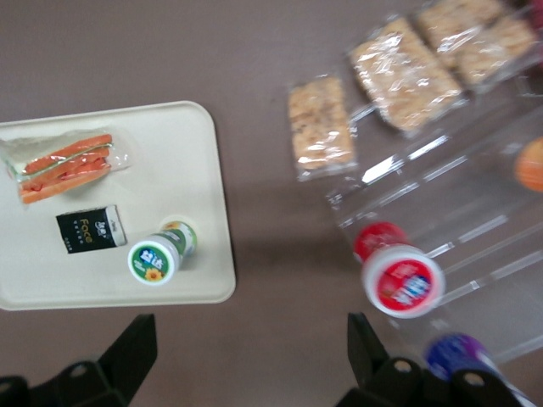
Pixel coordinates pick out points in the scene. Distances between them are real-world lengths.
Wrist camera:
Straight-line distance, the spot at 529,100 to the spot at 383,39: 18.0 centimeters.
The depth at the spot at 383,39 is 33.8 centimeters.
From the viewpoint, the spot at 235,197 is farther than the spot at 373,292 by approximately 17.1 centimeters.
